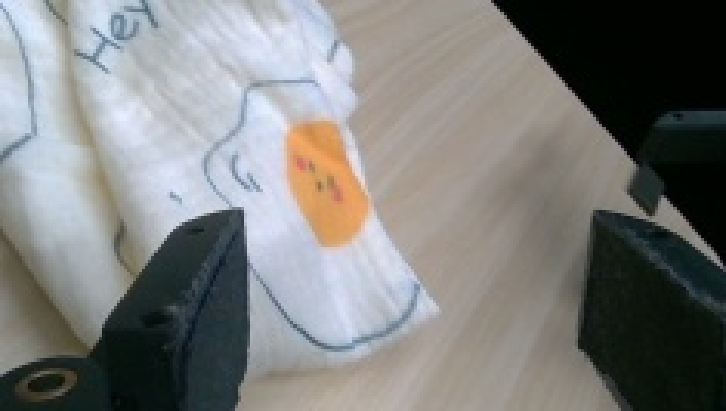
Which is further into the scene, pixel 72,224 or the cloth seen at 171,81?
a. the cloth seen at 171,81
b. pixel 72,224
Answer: a. the cloth seen at 171,81
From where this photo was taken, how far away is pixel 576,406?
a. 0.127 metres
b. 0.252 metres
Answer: b. 0.252 metres
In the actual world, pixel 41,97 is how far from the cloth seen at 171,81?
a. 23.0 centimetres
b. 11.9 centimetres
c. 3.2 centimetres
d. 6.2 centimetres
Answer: c. 3.2 centimetres
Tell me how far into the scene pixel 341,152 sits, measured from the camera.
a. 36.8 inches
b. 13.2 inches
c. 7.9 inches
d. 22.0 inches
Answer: c. 7.9 inches
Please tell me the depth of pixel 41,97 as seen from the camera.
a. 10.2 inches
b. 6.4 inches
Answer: b. 6.4 inches
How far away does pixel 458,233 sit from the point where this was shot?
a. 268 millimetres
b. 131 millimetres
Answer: a. 268 millimetres
